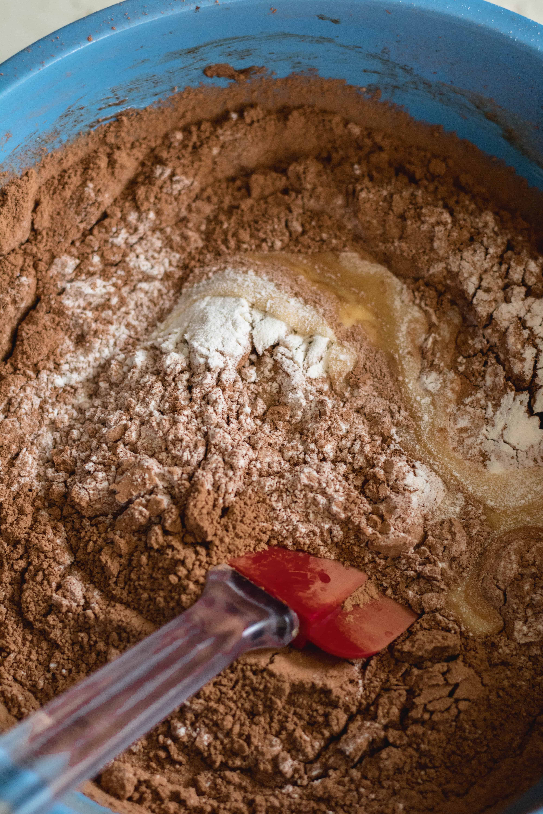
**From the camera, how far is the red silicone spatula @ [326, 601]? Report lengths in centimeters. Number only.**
29.2

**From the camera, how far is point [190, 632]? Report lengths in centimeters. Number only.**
28.0

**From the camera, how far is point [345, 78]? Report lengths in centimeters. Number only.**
35.4

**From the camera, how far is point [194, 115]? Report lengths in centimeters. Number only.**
36.0

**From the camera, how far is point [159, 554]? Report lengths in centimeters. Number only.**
29.5

